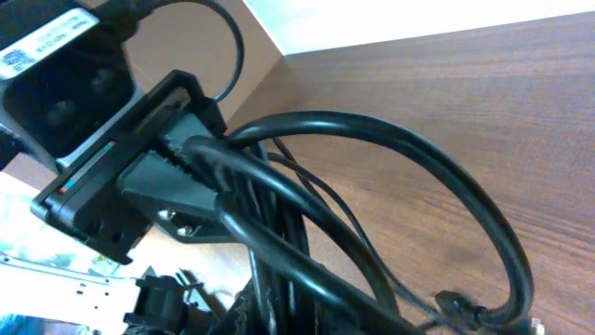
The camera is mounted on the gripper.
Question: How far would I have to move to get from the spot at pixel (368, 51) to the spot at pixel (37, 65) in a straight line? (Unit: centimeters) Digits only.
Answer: 81.7

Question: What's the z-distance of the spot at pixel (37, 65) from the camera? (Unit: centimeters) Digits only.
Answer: 9.3

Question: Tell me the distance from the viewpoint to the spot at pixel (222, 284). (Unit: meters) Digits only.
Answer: 0.590

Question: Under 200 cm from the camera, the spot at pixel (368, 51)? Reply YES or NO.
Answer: YES

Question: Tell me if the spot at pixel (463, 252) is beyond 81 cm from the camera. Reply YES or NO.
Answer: NO

